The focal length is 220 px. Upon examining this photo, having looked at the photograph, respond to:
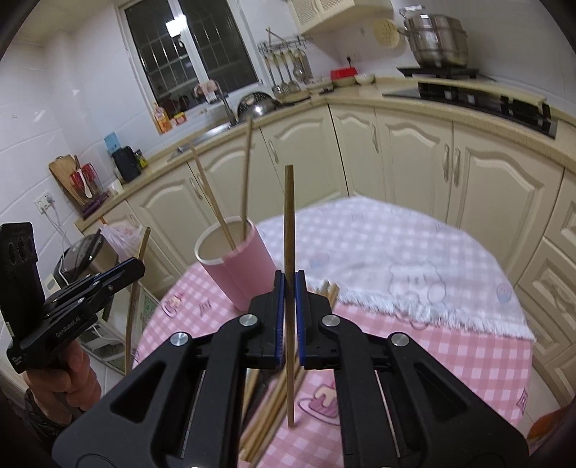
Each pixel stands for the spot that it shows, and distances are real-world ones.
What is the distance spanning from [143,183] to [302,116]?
3.145 ft

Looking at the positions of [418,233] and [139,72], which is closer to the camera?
[418,233]

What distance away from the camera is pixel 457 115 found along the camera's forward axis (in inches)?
18.62

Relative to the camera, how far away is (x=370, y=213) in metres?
0.369

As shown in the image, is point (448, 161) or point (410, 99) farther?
point (410, 99)

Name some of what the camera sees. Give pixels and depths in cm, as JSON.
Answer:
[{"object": "tabletop", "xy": [450, 346], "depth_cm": 16.3}, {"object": "pink cup", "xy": [235, 263], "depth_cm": 23.1}]

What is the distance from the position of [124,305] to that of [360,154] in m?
1.456

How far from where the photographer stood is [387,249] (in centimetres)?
29.9

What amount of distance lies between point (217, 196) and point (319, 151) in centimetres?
65.8

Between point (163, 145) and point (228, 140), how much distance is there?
740 mm

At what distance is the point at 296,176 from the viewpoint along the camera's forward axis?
1.324m

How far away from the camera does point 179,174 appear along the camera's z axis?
3.490ft

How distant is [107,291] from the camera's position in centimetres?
13.0

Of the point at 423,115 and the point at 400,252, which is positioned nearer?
the point at 400,252

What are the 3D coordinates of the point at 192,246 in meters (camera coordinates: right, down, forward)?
(-0.607, 0.153, 1.290)

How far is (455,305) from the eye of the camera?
0.634 feet

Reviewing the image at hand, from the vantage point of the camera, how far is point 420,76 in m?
0.650

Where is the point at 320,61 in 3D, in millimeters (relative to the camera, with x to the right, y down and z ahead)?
(251, -1339, 1499)
